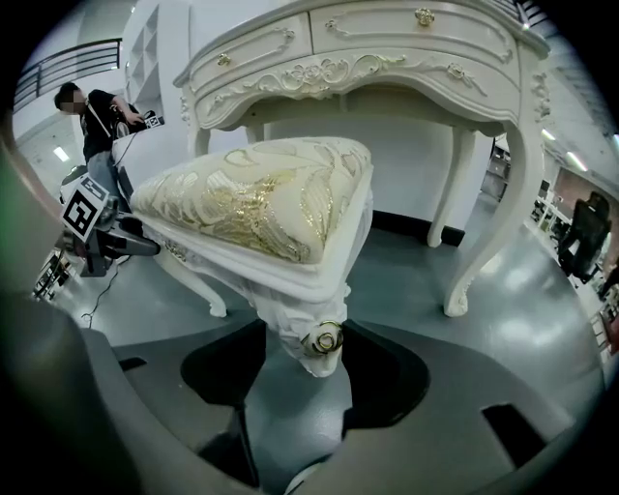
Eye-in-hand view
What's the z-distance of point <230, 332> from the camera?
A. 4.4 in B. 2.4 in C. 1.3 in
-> B
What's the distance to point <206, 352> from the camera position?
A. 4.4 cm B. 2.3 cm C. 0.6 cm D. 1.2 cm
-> A
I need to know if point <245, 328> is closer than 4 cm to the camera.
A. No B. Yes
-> A
